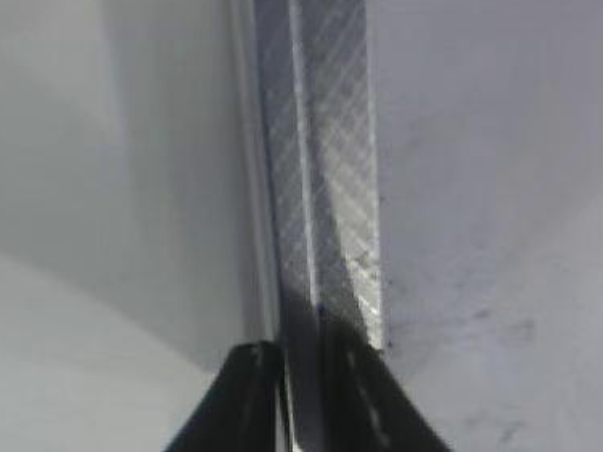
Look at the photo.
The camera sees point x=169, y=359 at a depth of 127 mm.
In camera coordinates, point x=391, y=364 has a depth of 127 mm.
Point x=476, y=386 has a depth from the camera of 134 mm.
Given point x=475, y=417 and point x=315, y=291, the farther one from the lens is point x=475, y=417.
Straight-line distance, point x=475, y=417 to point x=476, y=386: 6 mm.
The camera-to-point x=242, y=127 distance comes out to 112 mm.
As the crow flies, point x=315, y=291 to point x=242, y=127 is 26 mm.
